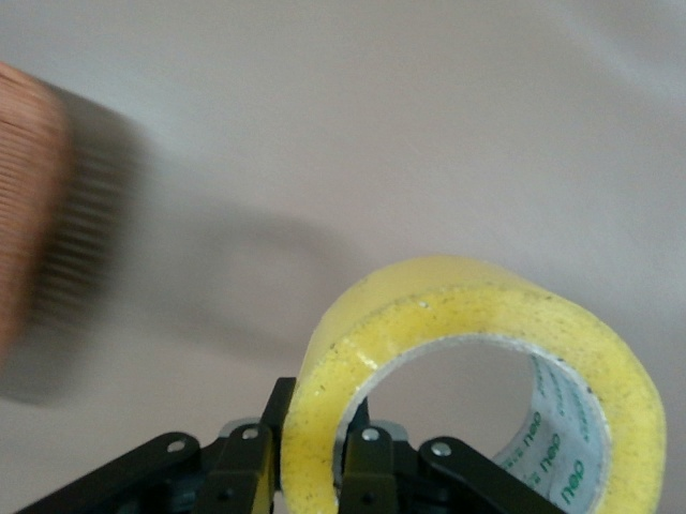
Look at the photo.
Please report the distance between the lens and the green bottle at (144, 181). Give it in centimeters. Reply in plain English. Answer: No green bottle in view, so I can't say.
